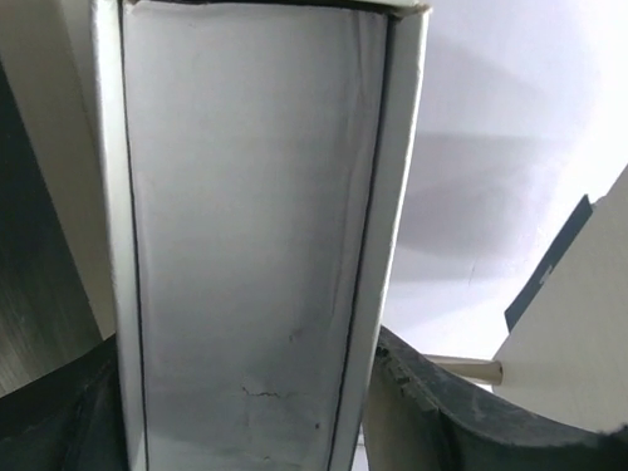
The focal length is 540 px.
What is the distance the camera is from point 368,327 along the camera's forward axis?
10.2 cm

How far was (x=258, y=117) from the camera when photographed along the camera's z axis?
0.280 feet

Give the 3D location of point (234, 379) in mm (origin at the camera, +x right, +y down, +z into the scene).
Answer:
(-16, 28, 105)

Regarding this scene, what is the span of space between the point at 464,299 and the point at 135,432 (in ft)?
1.862

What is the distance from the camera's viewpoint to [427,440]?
8.2 cm

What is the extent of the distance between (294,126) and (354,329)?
1.57 inches

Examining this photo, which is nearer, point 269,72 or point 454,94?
point 269,72

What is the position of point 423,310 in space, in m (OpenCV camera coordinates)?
(0.127, 0.088, 0.643)

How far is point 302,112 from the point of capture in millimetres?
86

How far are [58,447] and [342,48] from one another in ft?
0.231

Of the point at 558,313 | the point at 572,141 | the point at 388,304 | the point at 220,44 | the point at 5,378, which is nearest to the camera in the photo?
the point at 220,44

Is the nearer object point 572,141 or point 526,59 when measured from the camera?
point 526,59

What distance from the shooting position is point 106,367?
0.100 m

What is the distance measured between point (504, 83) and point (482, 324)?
0.307m

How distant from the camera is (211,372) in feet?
0.338

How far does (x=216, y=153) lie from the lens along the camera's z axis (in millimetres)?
87

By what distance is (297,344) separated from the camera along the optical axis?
0.340ft

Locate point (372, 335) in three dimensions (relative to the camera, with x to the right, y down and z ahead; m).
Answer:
(0.011, 0.019, 0.103)

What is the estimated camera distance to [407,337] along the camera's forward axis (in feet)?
2.221

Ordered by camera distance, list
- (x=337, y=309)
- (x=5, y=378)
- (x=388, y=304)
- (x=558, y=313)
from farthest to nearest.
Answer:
1. (x=388, y=304)
2. (x=558, y=313)
3. (x=5, y=378)
4. (x=337, y=309)

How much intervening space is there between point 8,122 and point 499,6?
364mm

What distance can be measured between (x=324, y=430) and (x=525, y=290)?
0.478 meters

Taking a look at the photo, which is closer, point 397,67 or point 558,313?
point 397,67
